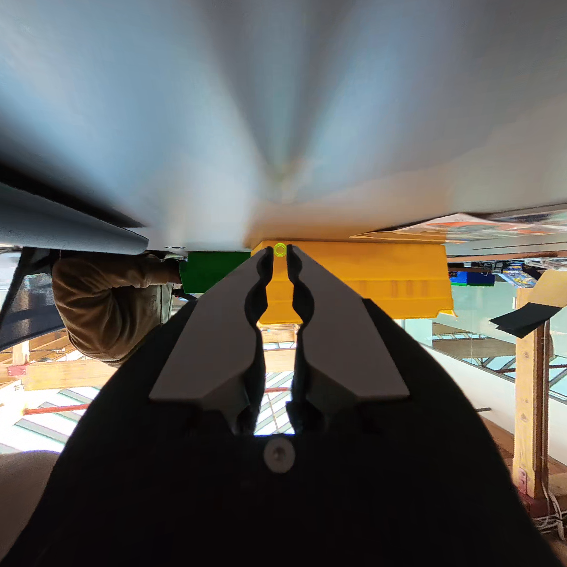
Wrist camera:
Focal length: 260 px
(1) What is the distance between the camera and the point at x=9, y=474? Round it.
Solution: 24 centimetres.
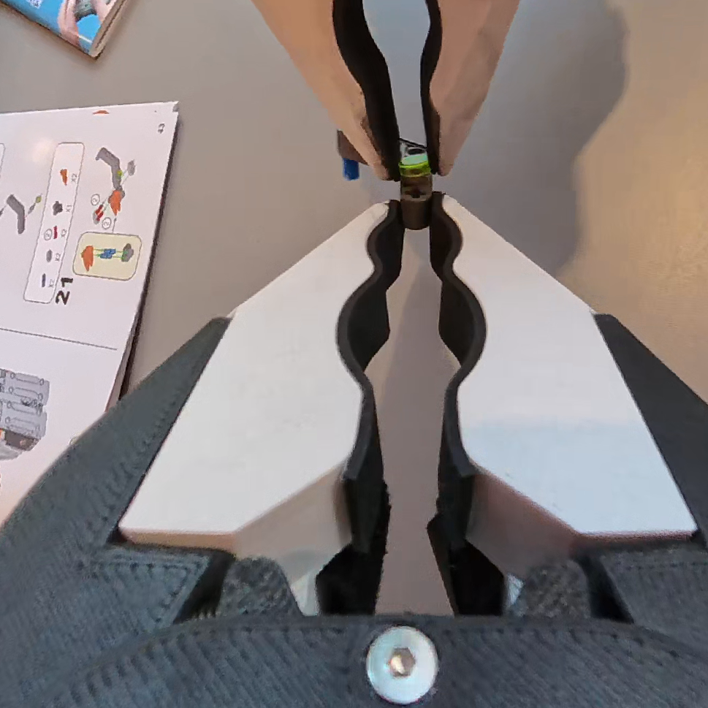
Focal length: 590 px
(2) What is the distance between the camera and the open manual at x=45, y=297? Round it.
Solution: 27 centimetres.
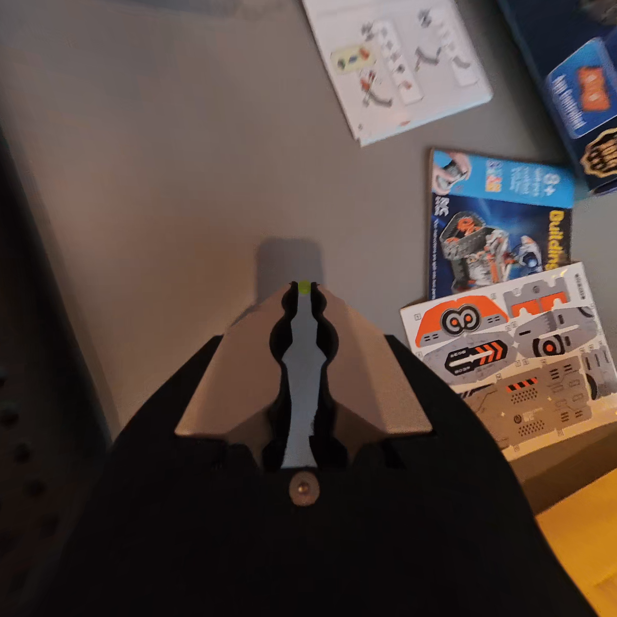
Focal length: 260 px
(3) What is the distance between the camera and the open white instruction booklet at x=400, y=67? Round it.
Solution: 21 centimetres.
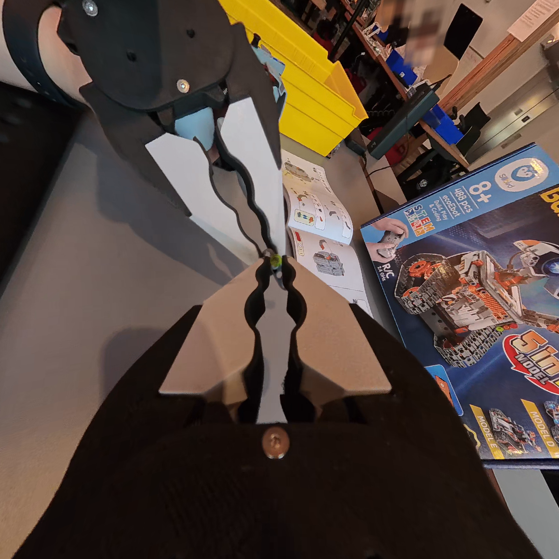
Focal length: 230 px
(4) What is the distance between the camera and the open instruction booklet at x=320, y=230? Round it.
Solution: 35 centimetres.
